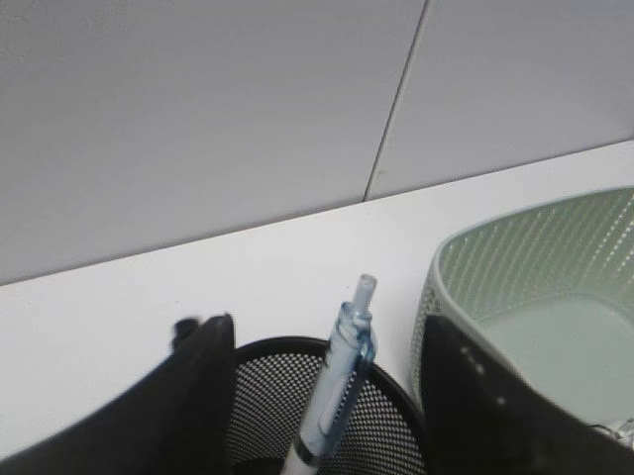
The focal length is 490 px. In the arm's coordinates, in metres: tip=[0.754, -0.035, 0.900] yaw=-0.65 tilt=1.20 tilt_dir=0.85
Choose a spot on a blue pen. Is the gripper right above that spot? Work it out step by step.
Blue pen: at (342, 392)
Going straight down, the gripper lands at: (293, 453)
Gap right in the picture ≈ 0.012 m
Gap up in the picture ≈ 0.014 m
Picture right, in the arm's axes = (cos(yaw), sin(yaw)) = (cos(-0.65), sin(-0.65)) = (0.796, -0.605)
Picture up, in the arm's axes = (-sin(yaw), cos(yaw)) = (0.605, 0.796)
Move = gap right * picture right + gap up * picture up = 0.012 * (0.796, -0.605) + 0.014 * (0.605, 0.796) = (0.018, 0.004) m
Goal = tip + move = (0.754, -0.035) + (0.018, 0.004) = (0.772, -0.031) m
Distance to move = sqrt(0.018^2 + 0.004^2) = 0.018 m
Lined up (within 0.02 m)? 0.018 < 0.02, so yes
